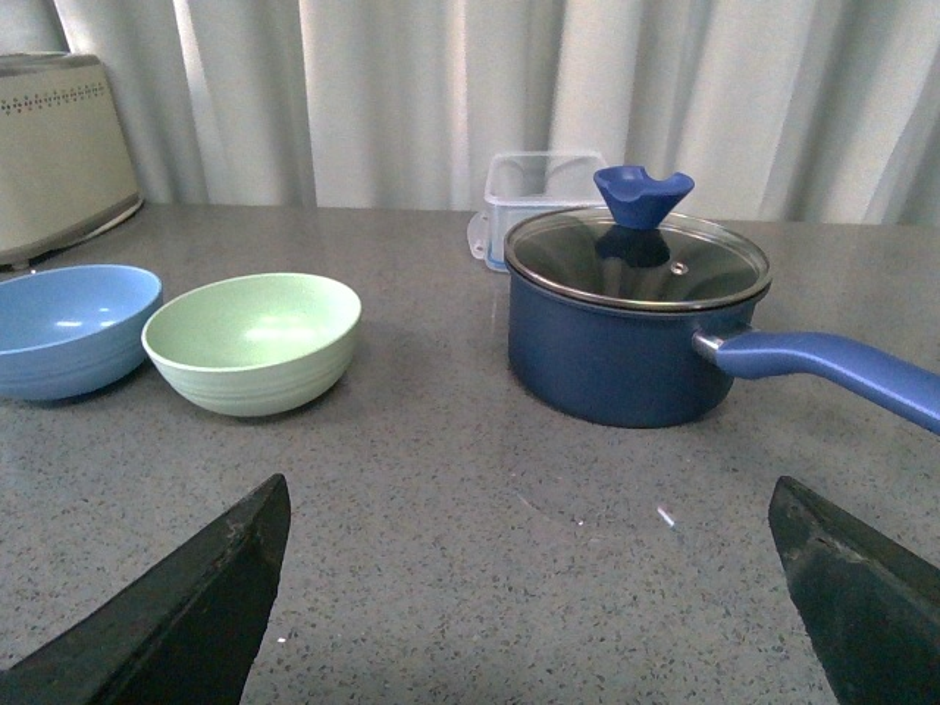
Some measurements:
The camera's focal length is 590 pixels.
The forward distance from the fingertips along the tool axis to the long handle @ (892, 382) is 13.3cm.
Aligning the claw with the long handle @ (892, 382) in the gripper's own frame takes 17.0cm right and 6.2cm down.
